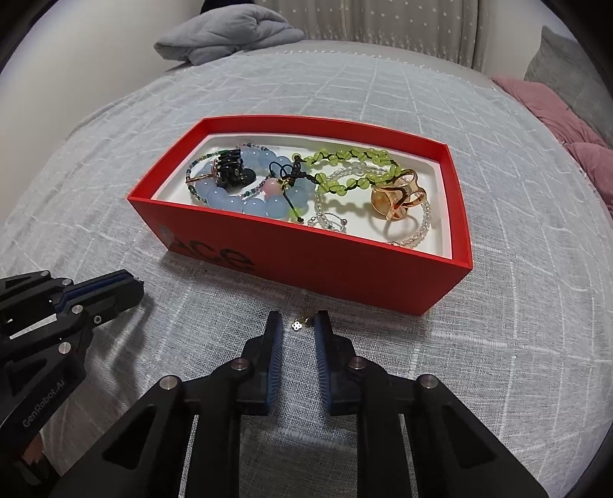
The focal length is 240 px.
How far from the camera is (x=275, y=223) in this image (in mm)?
90

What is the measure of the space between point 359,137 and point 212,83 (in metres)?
0.483

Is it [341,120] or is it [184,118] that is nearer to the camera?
[341,120]

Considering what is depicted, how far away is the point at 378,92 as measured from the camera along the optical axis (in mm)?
297

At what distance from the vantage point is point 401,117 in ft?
0.796

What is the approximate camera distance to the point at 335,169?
0.129 metres

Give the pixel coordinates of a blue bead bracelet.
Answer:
(245, 199)

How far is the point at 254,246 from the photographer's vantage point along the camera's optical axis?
4.28 inches

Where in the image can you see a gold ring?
(399, 199)

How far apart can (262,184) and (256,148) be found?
4.1 cm

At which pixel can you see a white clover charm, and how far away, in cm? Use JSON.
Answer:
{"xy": [296, 325], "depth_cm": 12.4}

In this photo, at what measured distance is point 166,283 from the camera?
0.466 ft

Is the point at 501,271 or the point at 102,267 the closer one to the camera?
the point at 501,271

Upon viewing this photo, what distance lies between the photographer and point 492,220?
0.487 feet

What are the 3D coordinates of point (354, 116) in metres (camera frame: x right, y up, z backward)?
(0.066, 0.171, -0.239)

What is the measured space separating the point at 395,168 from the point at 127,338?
0.198 m

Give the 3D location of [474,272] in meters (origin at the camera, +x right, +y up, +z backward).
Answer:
(0.119, -0.009, -0.128)

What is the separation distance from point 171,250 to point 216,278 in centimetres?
4.7

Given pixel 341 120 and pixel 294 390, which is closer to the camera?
pixel 294 390

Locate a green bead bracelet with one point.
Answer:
[345,157]

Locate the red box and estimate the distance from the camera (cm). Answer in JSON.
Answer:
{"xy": [307, 261], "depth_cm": 10.5}

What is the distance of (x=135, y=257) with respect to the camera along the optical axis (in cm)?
15.5
